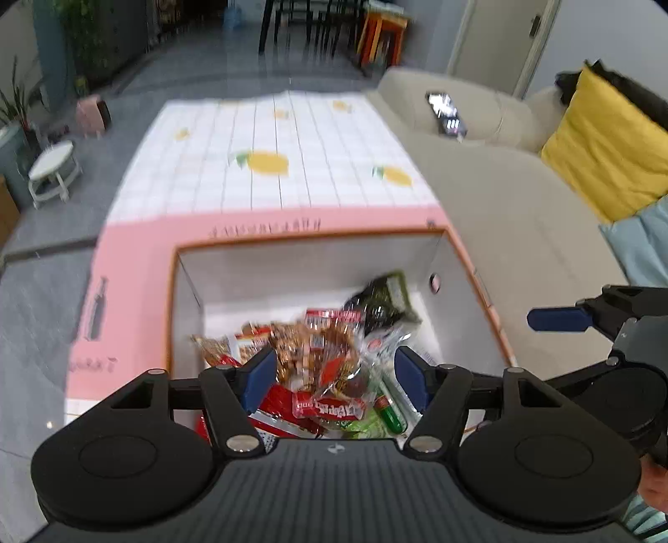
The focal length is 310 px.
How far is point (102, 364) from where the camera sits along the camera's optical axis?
0.963ft

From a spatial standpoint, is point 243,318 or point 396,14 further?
point 396,14

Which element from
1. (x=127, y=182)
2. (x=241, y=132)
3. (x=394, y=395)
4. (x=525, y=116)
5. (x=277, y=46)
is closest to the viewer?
(x=394, y=395)

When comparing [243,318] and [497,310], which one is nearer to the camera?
[243,318]

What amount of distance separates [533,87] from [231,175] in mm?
1646

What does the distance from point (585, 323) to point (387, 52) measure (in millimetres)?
2795

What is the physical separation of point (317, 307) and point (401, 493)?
13.38 inches

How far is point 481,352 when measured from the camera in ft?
0.958

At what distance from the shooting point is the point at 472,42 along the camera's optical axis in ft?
5.662

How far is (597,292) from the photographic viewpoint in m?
0.474

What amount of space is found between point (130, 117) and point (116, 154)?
466mm

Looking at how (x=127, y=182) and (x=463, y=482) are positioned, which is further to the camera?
(x=127, y=182)

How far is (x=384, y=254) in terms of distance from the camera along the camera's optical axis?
354 millimetres

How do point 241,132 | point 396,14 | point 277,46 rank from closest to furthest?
point 241,132, point 396,14, point 277,46

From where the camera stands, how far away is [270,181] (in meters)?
0.520

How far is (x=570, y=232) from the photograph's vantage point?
56.9 centimetres

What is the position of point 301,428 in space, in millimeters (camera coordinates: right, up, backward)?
(-32, -139, -268)

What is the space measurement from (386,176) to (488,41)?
233.2cm

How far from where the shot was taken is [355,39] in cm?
232.6

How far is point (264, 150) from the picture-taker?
575mm

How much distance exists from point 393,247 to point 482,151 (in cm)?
59.2

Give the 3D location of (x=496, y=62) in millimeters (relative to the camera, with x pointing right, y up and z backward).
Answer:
(1351, 1816, -1868)

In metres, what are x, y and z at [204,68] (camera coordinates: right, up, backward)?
(-1.097, 1.780, -2.010)
